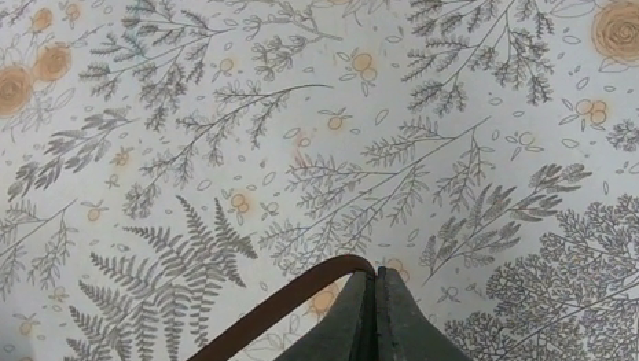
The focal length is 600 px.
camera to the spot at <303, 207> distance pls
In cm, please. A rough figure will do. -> 37 cm
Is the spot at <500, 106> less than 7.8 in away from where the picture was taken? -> no
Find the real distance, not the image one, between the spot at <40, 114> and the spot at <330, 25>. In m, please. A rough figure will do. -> 0.22 m
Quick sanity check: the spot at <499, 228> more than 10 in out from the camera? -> yes
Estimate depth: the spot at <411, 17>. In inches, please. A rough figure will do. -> 15 in
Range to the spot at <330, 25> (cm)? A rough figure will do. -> 39 cm
